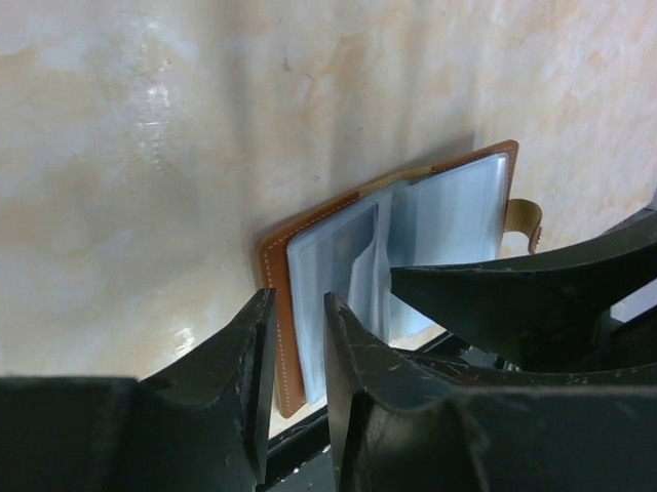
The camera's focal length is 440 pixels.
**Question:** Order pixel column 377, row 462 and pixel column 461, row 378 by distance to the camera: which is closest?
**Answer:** Pixel column 377, row 462

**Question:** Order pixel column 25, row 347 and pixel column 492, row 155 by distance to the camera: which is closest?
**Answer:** Pixel column 25, row 347

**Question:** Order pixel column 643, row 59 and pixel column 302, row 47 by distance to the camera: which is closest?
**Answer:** Pixel column 302, row 47

